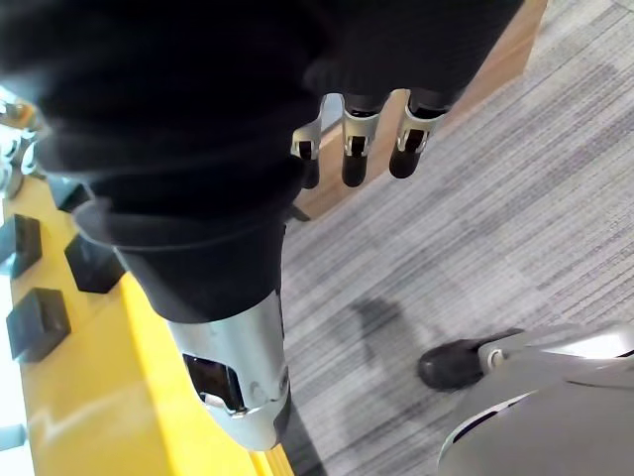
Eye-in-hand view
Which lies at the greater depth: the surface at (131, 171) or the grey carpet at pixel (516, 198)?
the grey carpet at pixel (516, 198)
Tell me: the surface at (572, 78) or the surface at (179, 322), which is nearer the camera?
the surface at (179, 322)
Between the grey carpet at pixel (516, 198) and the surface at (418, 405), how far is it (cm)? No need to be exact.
41cm
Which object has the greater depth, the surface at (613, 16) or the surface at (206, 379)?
the surface at (613, 16)
